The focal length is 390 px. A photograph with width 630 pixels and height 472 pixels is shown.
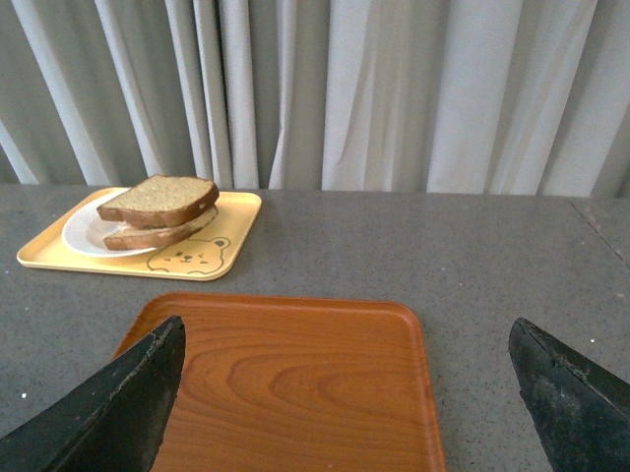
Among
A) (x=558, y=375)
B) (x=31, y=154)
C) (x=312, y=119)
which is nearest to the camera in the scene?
(x=558, y=375)

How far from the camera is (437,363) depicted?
1.268 feet

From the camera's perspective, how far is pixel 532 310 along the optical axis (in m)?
0.448

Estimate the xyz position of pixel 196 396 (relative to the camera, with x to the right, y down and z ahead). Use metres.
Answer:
(-0.109, 0.143, 0.358)

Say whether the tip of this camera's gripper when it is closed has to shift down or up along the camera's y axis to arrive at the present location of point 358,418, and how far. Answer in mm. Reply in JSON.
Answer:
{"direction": "down", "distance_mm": 131}

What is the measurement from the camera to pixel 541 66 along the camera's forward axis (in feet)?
1.772

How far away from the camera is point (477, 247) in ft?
1.821

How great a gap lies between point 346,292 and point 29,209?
1.889 feet

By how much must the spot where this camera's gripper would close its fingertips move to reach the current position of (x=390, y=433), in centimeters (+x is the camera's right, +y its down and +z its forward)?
(5.5, 13.8, 22.5)

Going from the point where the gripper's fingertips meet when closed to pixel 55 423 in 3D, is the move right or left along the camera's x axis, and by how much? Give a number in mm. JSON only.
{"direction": "left", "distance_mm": 50}

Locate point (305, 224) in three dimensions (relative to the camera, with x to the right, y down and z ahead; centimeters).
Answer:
(-1.5, -2.5, 61.7)

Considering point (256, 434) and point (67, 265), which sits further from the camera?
point (67, 265)

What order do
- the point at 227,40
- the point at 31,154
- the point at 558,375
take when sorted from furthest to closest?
the point at 31,154 > the point at 227,40 > the point at 558,375

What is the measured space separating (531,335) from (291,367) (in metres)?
0.319

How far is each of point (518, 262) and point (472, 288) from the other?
0.318 ft

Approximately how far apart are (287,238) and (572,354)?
1.680 feet

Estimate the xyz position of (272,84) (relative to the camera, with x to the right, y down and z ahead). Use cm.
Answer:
(-6.8, -24.7, 61.5)

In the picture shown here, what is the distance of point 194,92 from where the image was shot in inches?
24.36

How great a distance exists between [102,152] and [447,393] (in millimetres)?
692

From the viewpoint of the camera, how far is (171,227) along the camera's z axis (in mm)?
509

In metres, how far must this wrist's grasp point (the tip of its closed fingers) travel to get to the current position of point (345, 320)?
0.343

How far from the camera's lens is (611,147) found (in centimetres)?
60.5

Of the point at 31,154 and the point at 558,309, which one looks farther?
the point at 31,154

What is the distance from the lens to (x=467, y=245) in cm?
56.0

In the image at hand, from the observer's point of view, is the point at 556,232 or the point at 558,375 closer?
the point at 558,375

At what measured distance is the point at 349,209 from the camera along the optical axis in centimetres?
65.5

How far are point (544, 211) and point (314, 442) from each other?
534mm
